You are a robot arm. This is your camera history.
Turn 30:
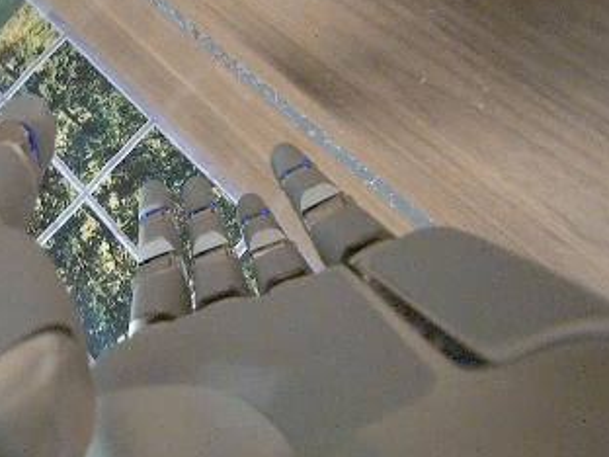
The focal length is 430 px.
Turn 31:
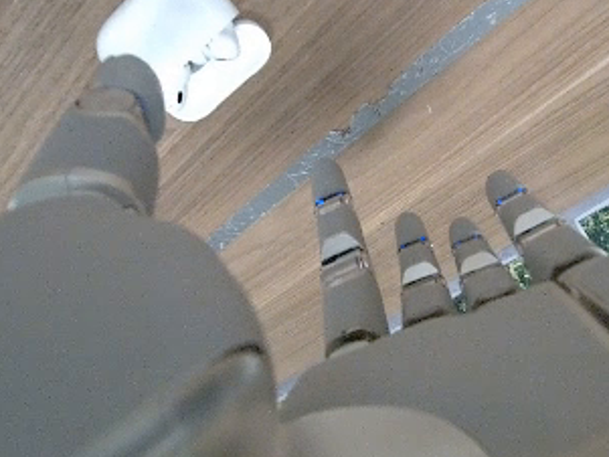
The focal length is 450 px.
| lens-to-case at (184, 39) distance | 18.4 centimeters |
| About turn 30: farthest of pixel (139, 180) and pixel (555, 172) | pixel (139, 180) |
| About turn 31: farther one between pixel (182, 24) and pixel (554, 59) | pixel (554, 59) |
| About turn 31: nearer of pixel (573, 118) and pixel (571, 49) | pixel (571, 49) |
